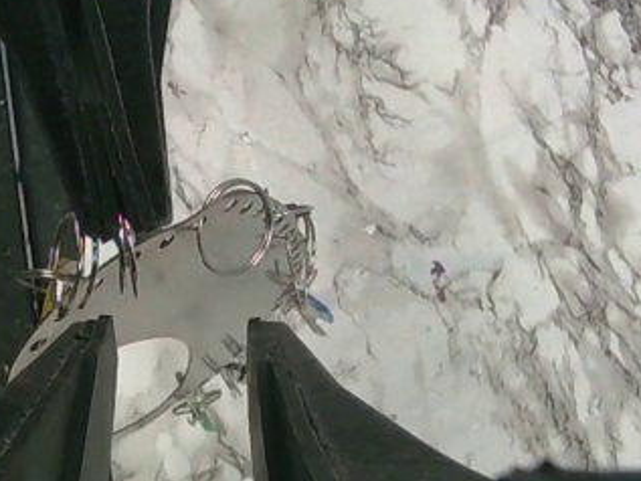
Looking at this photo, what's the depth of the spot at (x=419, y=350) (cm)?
47.0 cm
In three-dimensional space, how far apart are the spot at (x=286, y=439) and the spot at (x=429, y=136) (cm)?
43.6 cm
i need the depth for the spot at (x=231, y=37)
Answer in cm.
51.9 cm
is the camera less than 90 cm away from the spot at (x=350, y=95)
yes
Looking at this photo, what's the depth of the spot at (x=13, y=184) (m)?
0.472 m
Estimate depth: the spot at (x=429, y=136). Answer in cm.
51.2 cm
